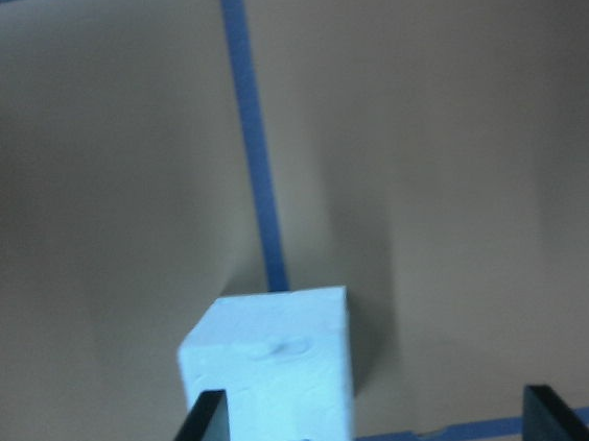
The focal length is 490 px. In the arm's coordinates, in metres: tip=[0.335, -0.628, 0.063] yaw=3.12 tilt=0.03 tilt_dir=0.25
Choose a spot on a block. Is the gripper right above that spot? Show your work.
Block: at (272, 375)
Where the gripper would land: (366, 331)
Offset right in the image ≈ -0.035 m
Offset up in the image ≈ 0.003 m
Image right, in the arm's axes = (cos(yaw), sin(yaw)) = (cos(3.12), sin(3.12)) = (-1.000, 0.022)
Image up, in the arm's axes = (-sin(yaw), cos(yaw)) = (-0.022, -1.000)
Move = offset right * image right + offset up * image up = -0.035 * (-1.000, 0.022) + 0.003 * (-0.022, -1.000) = (0.035, -0.004) m
Goal = tip + move = (0.335, -0.628) + (0.035, -0.004) = (0.370, -0.632) m
Length of the move = sqrt(0.035^2 + (-0.004)^2) = 0.035 m
Lined up (within 0.02 m)? 0.035 >= 0.02, so no
